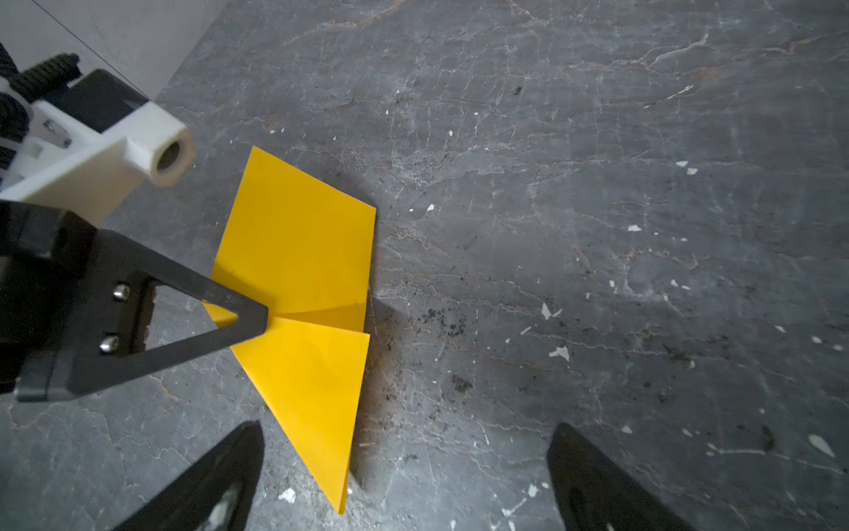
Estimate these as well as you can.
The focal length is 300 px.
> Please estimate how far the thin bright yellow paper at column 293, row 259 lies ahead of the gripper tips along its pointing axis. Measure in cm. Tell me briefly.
The thin bright yellow paper is 12 cm ahead.
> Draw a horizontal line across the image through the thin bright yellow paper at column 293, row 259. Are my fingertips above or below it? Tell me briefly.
In the image, the fingertips are below the thin bright yellow paper at column 293, row 259.
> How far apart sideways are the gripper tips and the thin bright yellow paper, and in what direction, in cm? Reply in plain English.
7 cm left to line up with the thin bright yellow paper.
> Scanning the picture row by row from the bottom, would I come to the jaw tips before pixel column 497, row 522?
No.
